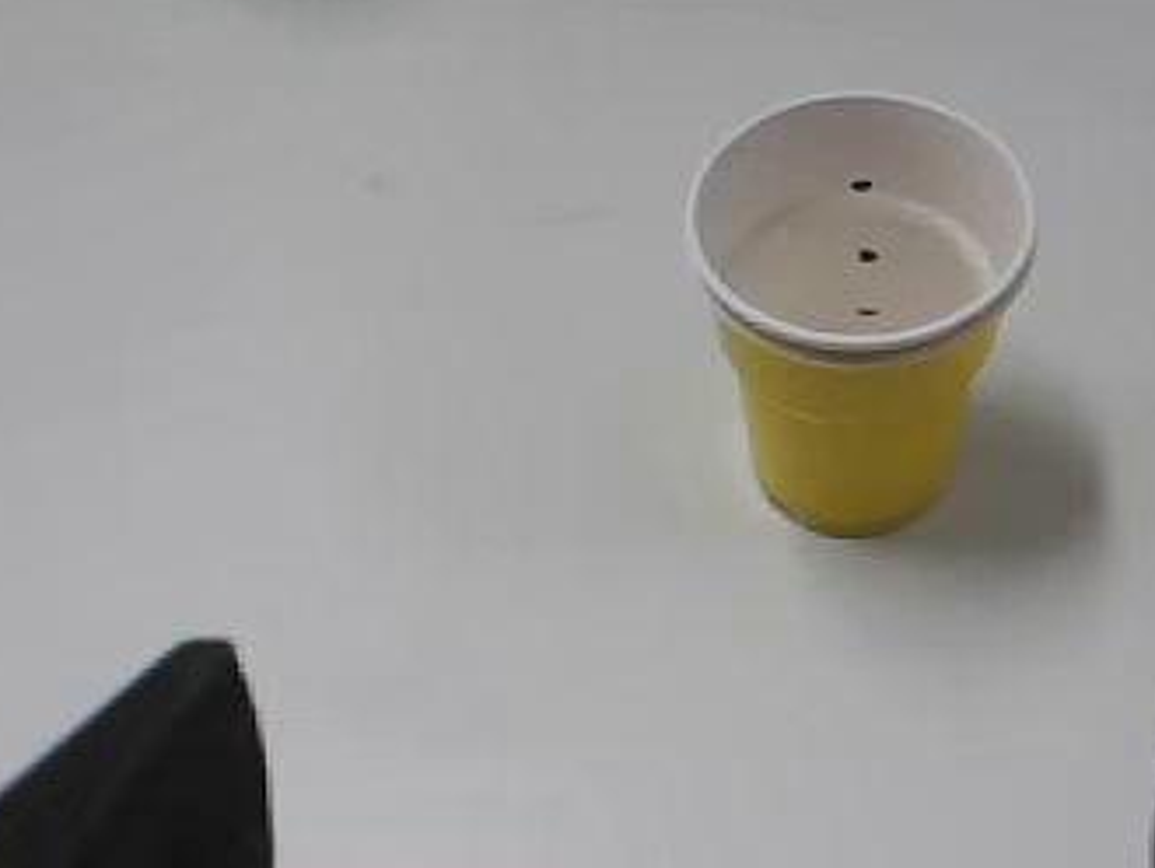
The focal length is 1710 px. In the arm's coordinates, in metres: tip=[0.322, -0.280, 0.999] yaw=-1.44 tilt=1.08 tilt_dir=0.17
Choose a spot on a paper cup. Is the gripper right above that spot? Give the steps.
Paper cup: pixel (859, 309)
Where the gripper would land: below the picture
Offset right in the picture ≈ 0.023 m
Offset up in the picture ≈ 0.198 m
Picture right, in the arm's axes = (cos(yaw), sin(yaw)) = (cos(-1.44), sin(-1.44)) = (0.130, -0.991)
Picture up, in the arm's axes = (-sin(yaw), cos(yaw)) = (0.991, 0.130)
Move = offset right × picture right + offset up × picture up = 0.023 × (0.130, -0.991) + 0.198 × (0.991, 0.130) = (0.199, 0.003) m
New position = tip + move = (0.322, -0.280) + (0.199, 0.003) = (0.521, -0.277) m
Distance to move = √(0.199² + 0.003²) = 0.199 m
Lined up (within 0.02 m)? 0.199 ≥ 0.02, so no
